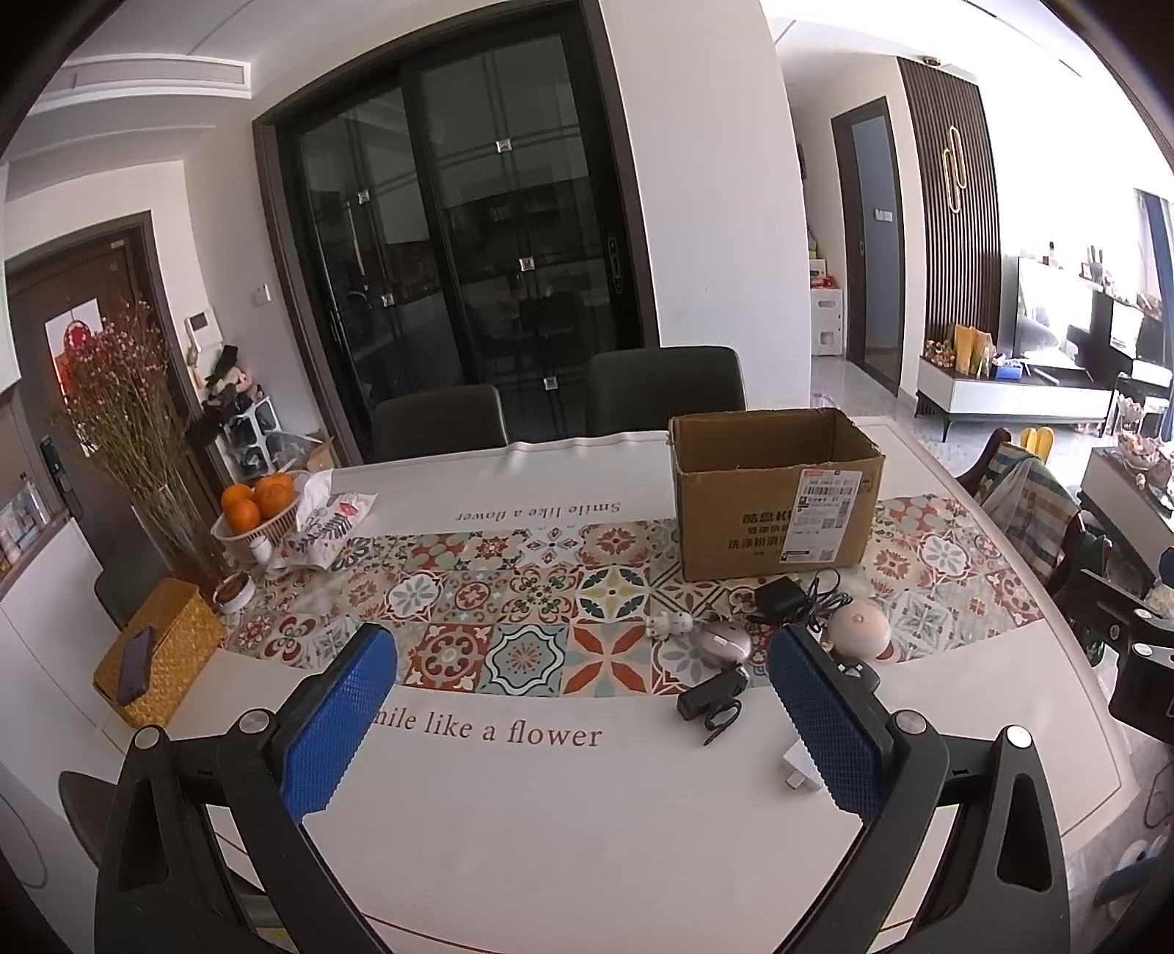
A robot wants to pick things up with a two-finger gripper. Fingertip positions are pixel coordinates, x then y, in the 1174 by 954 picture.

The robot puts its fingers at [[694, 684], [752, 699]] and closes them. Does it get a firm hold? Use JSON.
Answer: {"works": true}

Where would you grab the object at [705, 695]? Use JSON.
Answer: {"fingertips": [[693, 682], [760, 685]]}

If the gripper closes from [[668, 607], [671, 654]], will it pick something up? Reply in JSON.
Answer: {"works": true}

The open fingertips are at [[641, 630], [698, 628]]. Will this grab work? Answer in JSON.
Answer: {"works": true}

